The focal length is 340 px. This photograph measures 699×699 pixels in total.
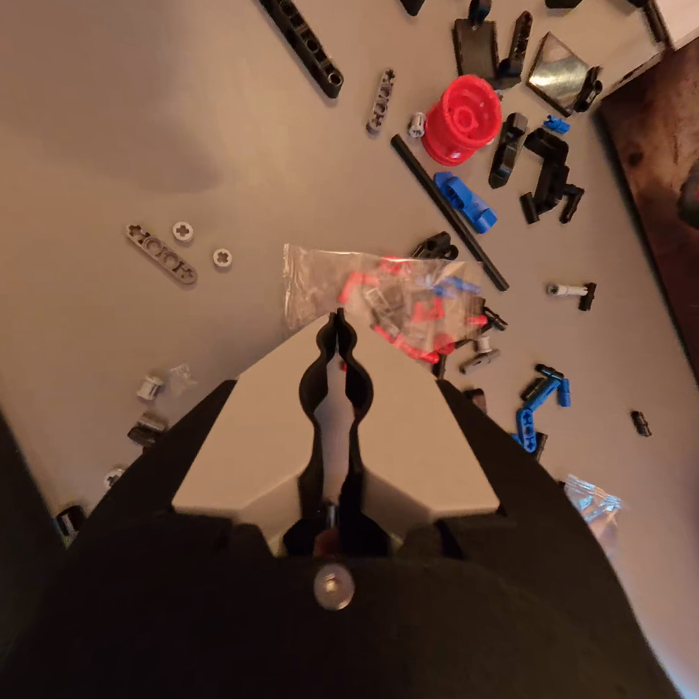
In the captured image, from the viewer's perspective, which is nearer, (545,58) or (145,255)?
(145,255)

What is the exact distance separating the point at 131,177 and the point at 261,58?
7.7cm

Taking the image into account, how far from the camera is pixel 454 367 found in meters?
0.178

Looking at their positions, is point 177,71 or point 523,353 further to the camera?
point 523,353

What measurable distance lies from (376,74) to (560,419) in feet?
0.672

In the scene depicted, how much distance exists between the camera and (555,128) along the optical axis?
19.3 centimetres

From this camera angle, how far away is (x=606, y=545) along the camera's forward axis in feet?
0.676

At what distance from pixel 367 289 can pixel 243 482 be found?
11.4 centimetres

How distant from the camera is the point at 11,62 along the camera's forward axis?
0.121 m

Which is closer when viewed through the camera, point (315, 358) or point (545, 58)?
point (315, 358)

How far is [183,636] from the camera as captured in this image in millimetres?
44

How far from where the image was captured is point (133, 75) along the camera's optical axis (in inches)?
5.23

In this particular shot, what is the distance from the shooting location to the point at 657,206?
198 mm

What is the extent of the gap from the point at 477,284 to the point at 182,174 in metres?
0.147

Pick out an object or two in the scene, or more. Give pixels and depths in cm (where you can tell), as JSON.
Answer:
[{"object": "long black beam", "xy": [282, 13], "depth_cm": 14.2}, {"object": "grey thin beam", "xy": [160, 254], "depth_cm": 13.5}, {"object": "black axle", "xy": [447, 213], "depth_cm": 17.3}, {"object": "clear plastic bag", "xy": [393, 293]}, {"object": "red wheel hub", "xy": [462, 119], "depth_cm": 16.7}]

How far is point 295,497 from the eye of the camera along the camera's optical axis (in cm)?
6.9

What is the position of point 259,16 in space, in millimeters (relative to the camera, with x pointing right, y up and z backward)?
(-39, 144, -147)

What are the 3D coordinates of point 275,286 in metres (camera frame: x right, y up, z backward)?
(-0.033, 0.028, -0.152)
